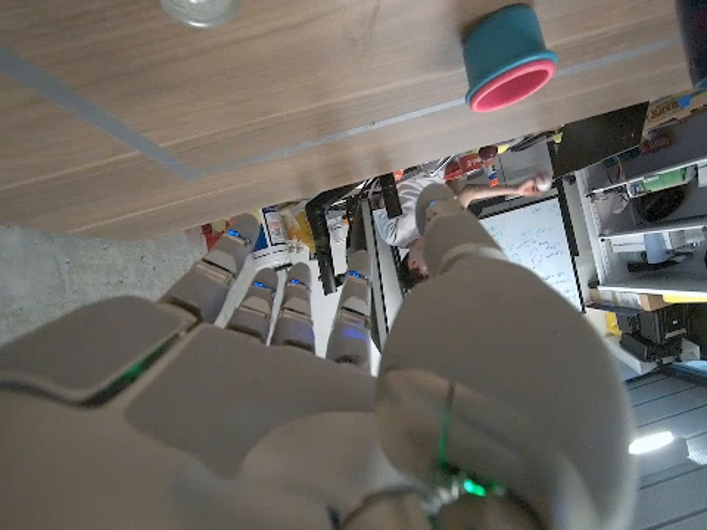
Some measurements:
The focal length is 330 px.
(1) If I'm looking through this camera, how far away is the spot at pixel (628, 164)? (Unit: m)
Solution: That's 2.091 metres.
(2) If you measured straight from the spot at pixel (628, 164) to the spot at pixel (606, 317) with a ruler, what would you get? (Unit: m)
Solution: approx 0.977 metres
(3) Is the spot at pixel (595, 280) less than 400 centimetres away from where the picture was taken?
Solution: Yes
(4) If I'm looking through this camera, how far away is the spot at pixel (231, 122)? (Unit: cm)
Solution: Approximately 31.2 centimetres.
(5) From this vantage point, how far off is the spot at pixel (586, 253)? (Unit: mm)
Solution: Depth: 2234 millimetres.
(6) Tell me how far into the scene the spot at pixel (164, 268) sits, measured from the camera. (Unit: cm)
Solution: That's 73.5 centimetres.
